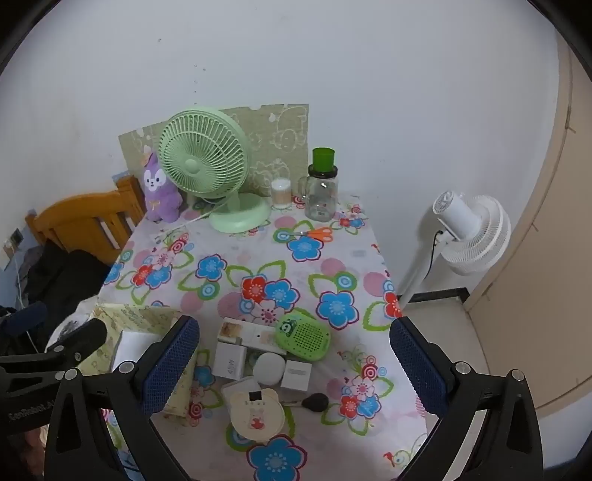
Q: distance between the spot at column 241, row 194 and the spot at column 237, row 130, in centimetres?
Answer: 31.1 cm
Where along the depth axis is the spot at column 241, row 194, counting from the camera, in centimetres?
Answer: 68.1 cm
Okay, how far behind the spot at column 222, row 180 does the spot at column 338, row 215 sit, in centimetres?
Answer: 18.3 cm
